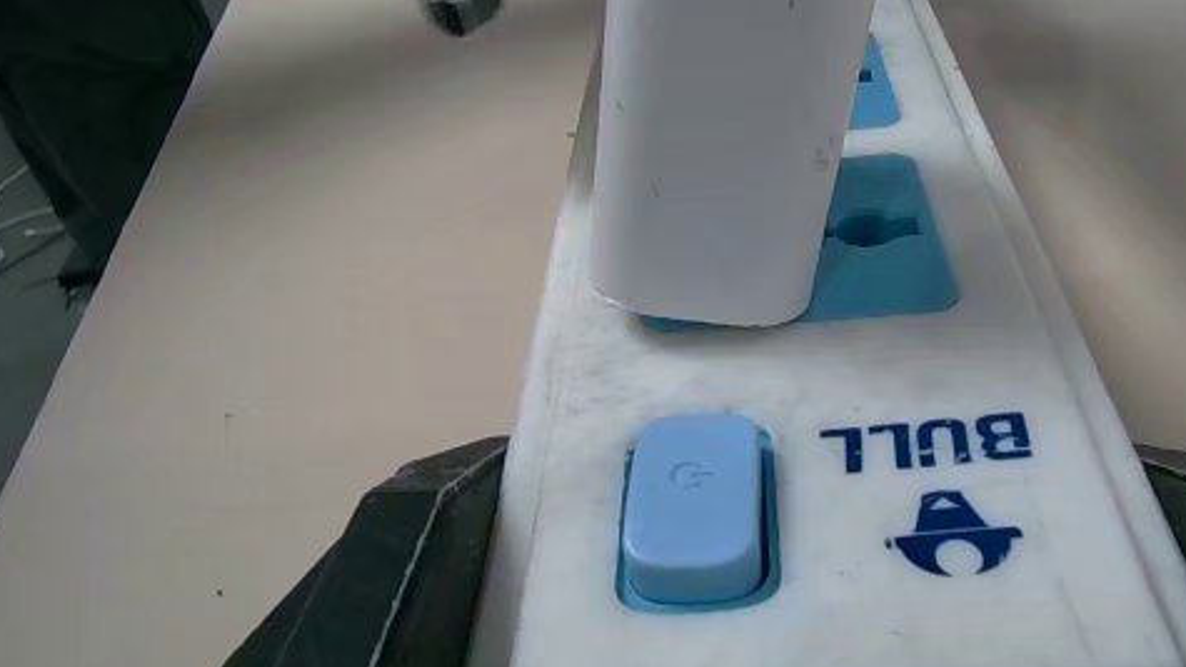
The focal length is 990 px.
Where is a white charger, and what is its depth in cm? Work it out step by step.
Pixel: (732, 56)
Opposite edges: (606, 38), (862, 55)
Size in the image = sqrt((862 - 606)^2 + (55 - 38)^2) = 257 px
Physical size: about 2.2 cm
Depth = focal length * physical size / size in the image = 990 * 2.2 / 257 = 8.5 cm
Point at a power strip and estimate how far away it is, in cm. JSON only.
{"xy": [845, 605], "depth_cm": 7.1}
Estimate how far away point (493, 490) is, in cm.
8.5
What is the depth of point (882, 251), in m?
0.105
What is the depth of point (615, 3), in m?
0.079
